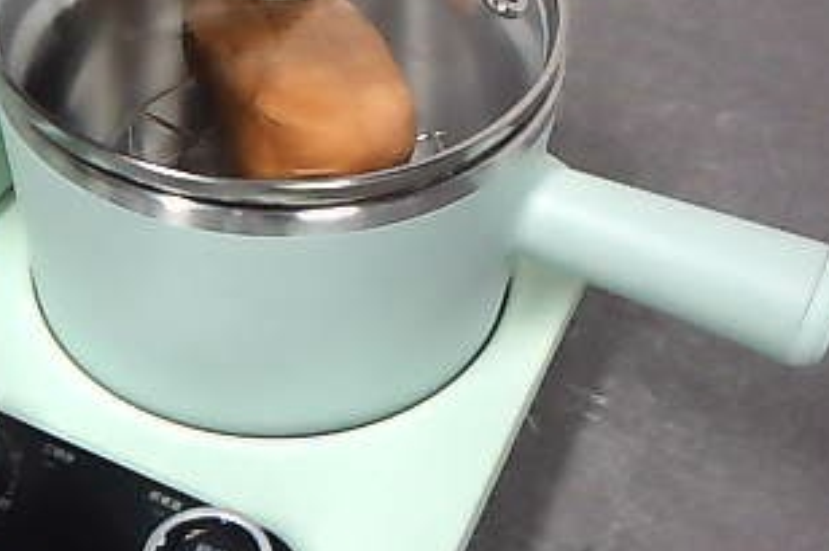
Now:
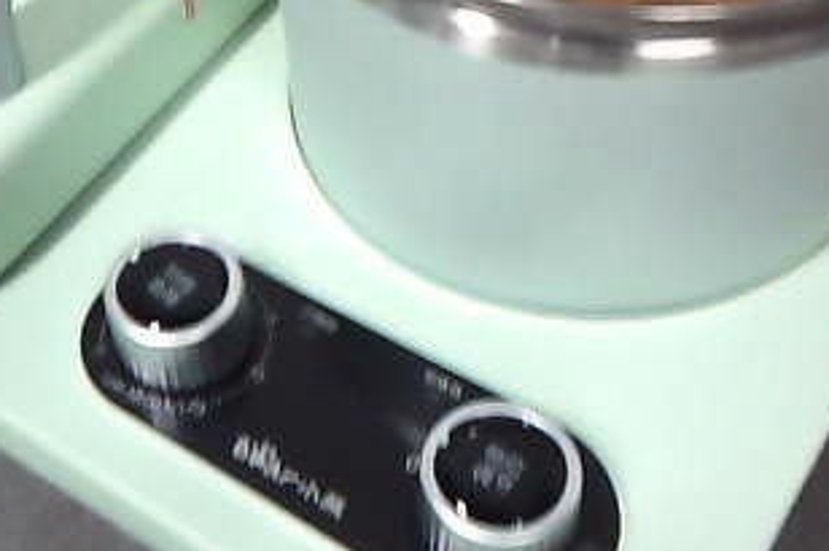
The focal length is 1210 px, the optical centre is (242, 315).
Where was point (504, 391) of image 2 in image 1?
[211, 499]
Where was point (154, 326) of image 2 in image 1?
out of view
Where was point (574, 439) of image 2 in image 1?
[267, 532]
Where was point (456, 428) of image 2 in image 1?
[170, 532]
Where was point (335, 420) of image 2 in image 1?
[73, 537]
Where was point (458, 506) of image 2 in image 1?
out of view
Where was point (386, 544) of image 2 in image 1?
out of view
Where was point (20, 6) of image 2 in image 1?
out of view
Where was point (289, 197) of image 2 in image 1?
[31, 351]
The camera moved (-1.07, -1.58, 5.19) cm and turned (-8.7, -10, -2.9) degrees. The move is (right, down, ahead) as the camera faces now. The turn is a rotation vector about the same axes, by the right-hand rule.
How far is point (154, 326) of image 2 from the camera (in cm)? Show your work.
In image 1: out of view, so can't triangulate
Depth ≈ 27.5 cm
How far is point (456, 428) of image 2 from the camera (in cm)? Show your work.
In image 1: (170, 532)
Lens distortion: small
With the camera's turn undone = (170, 532) rotated by (8.7, 10, 2.9) degrees = (376, 348)
Shift in x = 376 - 456 = -80 px
Pixels from centre = 376 - 242 = 134 px
Depth = (focal length · move right - pixels from centre · move ahead) / shift = (1210 · (-1.07) - 134 · 5.19) / (-80) = (-1294.7 - 695.46) / (-80) = -1990.16 / (-80) = 24.9 cm
